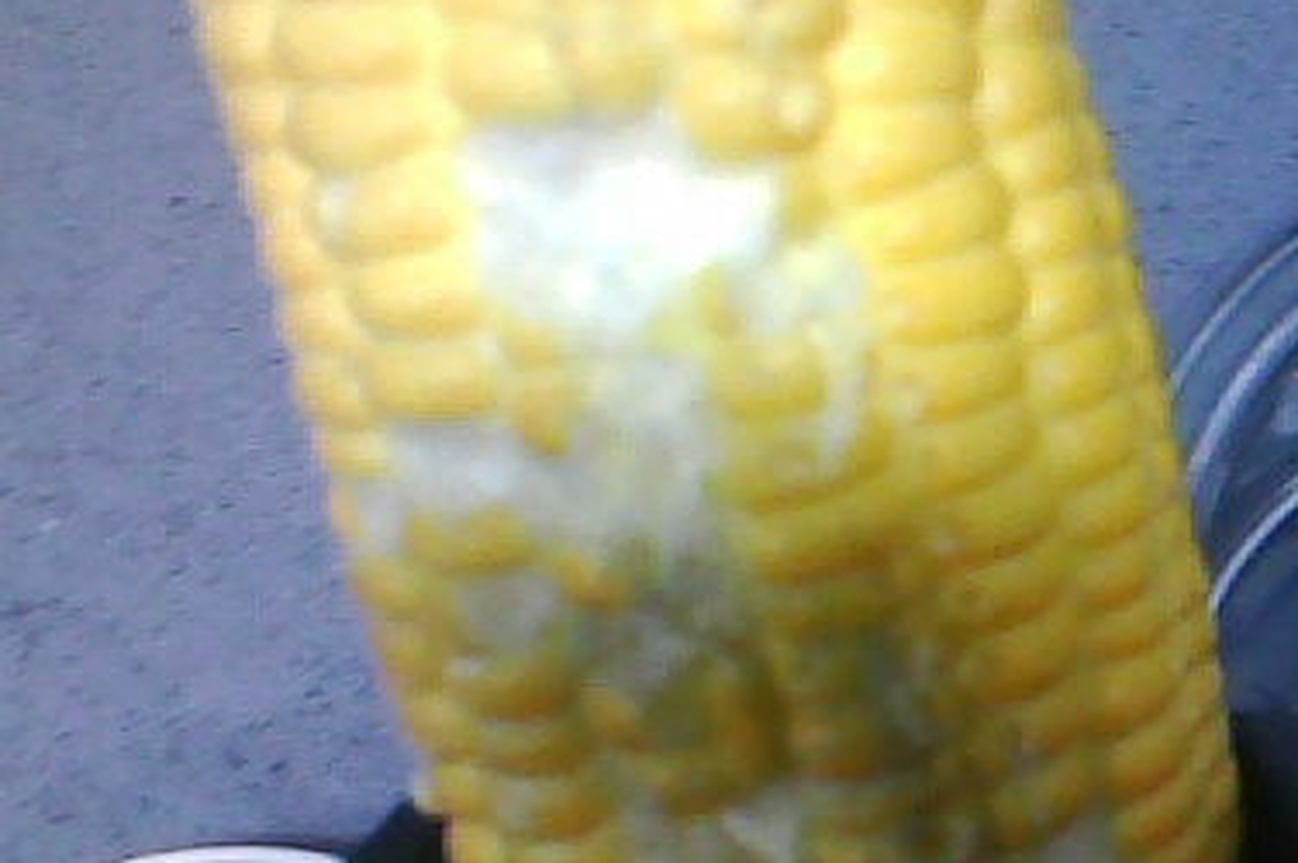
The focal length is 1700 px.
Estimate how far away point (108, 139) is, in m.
0.50
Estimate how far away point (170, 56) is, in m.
0.51
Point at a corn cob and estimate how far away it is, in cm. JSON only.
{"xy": [630, 15], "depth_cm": 8.7}
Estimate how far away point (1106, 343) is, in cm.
9.5
